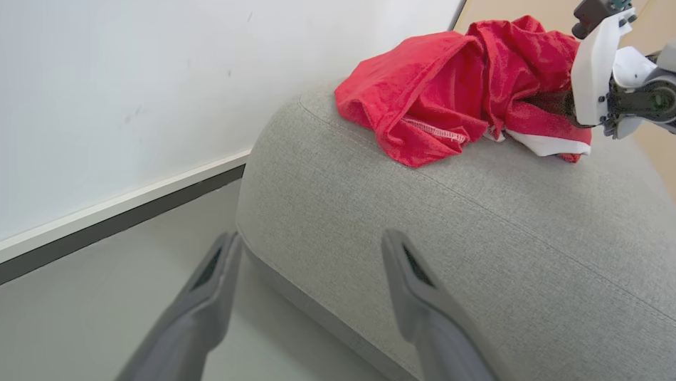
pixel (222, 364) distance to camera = 44.8 centimeters.
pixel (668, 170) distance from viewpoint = 146.1 centimeters.
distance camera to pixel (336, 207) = 39.6 centimeters.
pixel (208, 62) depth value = 56.7 centimeters.
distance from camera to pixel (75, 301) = 44.5 centimeters.
